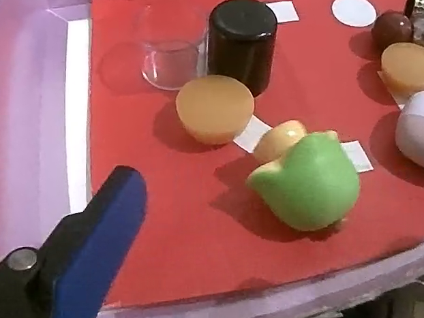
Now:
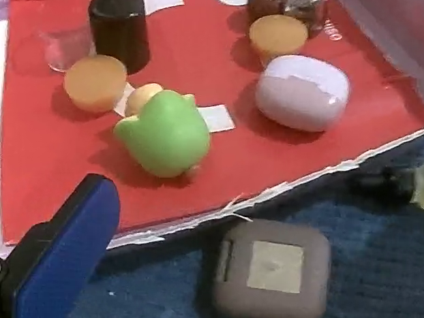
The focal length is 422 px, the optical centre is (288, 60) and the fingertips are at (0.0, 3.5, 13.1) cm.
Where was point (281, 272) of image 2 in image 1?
out of view
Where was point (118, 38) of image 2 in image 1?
[244, 58]
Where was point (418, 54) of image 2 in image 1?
out of view
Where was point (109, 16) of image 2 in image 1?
[237, 33]
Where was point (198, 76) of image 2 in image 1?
[326, 106]
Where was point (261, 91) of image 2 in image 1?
[404, 130]
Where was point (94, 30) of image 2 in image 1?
[213, 46]
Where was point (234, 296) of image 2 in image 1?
out of view
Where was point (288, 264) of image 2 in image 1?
out of view
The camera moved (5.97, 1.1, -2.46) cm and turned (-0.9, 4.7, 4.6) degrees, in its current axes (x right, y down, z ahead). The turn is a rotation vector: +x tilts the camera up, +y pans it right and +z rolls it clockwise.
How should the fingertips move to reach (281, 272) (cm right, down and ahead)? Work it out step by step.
In image 1: out of view, so can't triangulate
Estimated depth ~ 16.1 cm
Right of the camera ~ -0.3 cm
Down from the camera ~ 8.9 cm
Offset = (right, down, depth) - fingertips = (-0.3, 8.9, 16.1) - (0.0, 3.5, 13.1) = (-0.3, 5.4, 3.0) cm
Is that point where the fingertips would close? no
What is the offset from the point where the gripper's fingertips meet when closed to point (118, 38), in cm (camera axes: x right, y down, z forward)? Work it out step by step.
In image 1: (244, 58)
Lens distortion: too large to triangulate
Estimated depth ~ 23.0 cm
Right of the camera ~ -9.8 cm
Down from the camera ~ -1.3 cm
Offset = (right, down, depth) - fingertips = (-9.8, -1.3, 23.0) - (0.0, 3.5, 13.1) = (-9.8, -4.8, 9.9) cm
Is that point where the fingertips would close? no
